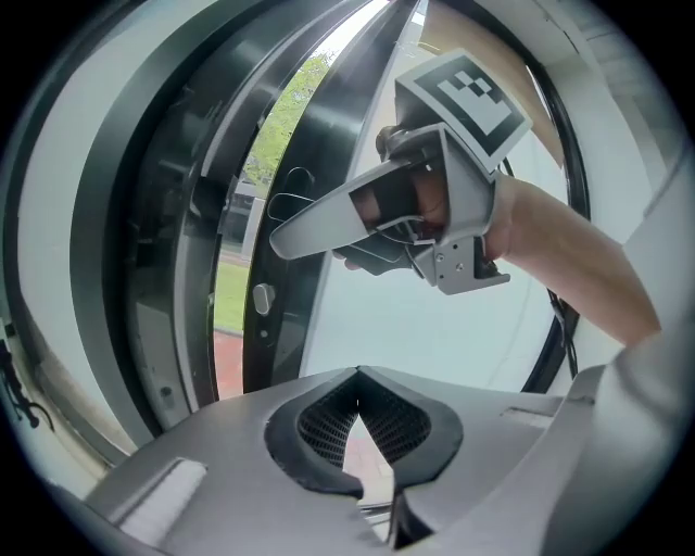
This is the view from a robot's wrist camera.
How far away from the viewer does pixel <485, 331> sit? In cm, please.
48.8
